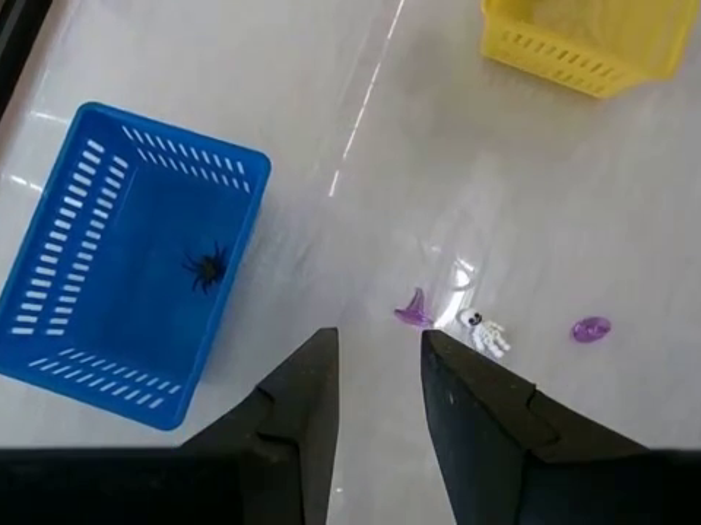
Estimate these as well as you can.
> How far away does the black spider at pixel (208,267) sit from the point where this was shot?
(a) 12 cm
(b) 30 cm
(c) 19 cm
(b)
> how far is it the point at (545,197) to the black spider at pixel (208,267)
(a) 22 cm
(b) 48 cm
(a)
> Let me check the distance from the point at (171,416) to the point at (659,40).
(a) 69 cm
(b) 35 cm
(b)
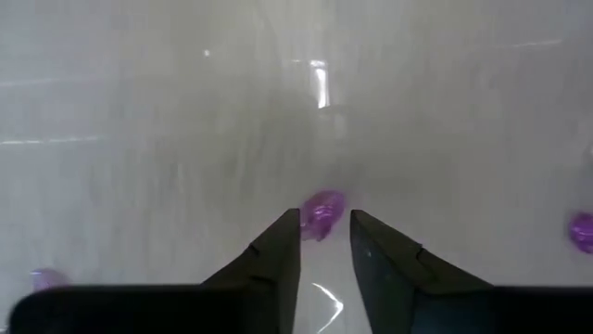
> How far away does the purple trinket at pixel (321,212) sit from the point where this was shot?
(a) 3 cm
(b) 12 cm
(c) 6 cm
(b)
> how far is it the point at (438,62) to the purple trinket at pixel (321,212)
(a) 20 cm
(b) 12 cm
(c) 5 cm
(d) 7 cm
(d)
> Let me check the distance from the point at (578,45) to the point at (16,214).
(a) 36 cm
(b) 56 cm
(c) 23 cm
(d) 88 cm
(c)
